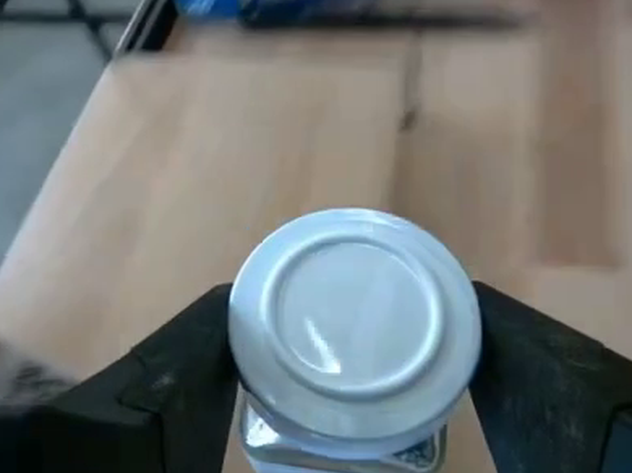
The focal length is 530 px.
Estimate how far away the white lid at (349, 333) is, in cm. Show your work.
Real span: about 4.0 cm
Edge pixels: (230, 333), (480, 333)
Span in the image = 480 - 230 = 250 px
Depth = focal length * real span / span in the image = 530 * 4.0 / 250 = 8.5 cm
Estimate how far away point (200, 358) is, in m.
0.073
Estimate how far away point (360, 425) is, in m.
0.079
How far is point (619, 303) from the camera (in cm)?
25.5
